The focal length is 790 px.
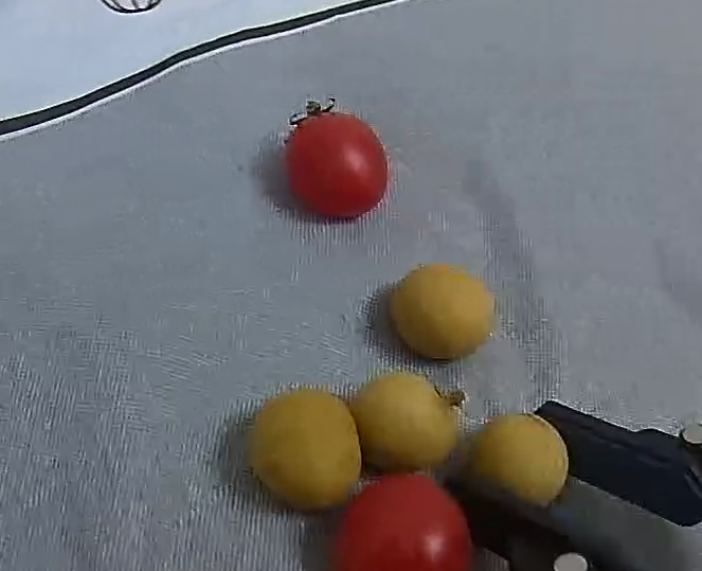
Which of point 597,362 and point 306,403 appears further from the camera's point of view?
point 597,362

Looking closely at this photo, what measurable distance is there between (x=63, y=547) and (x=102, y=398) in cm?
3.9

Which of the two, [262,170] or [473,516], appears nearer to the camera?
[473,516]

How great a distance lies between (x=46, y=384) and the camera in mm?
180

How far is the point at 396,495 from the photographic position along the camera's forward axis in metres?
0.163

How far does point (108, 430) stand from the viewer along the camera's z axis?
176 mm

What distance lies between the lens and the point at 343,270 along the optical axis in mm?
224

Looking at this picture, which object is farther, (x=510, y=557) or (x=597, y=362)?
(x=597, y=362)

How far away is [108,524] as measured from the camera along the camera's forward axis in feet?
0.532

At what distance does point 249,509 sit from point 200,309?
2.24 inches

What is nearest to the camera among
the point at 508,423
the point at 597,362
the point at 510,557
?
the point at 510,557

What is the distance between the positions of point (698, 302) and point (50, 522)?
0.214 metres

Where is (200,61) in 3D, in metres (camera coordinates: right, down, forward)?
(-0.050, -0.081, 0.269)

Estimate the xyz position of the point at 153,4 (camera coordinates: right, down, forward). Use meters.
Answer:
(-0.069, -0.109, 0.281)

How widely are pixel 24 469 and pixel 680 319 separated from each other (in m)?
0.203

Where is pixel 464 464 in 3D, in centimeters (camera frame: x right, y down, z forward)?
(2.8, 4.2, 18.8)

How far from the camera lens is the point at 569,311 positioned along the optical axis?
0.234 metres

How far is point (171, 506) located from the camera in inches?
6.63

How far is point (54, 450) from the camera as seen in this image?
170mm

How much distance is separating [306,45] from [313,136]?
0.259 ft

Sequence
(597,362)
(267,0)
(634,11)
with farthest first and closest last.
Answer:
(634,11)
(267,0)
(597,362)

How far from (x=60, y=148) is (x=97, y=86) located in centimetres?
3.3

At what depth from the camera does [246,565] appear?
164 millimetres
